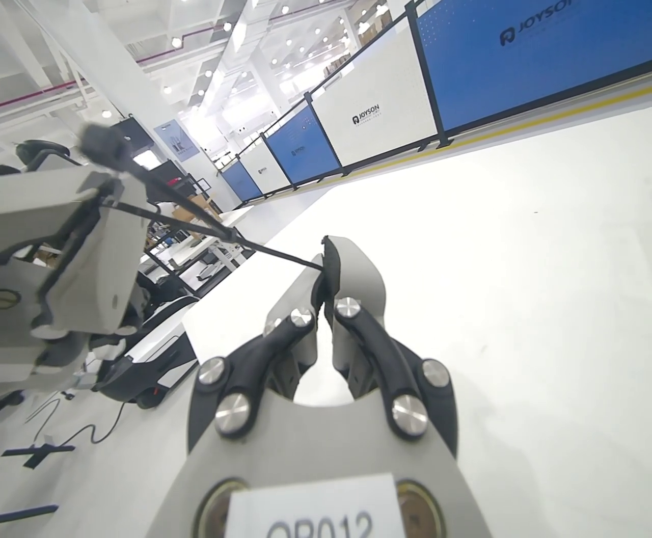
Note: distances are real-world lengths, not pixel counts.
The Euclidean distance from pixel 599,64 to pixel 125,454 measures 3.72 meters.
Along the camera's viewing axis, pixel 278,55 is 5.60 meters out.
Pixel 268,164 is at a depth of 4.09 meters.
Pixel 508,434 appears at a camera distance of 0.13 meters.
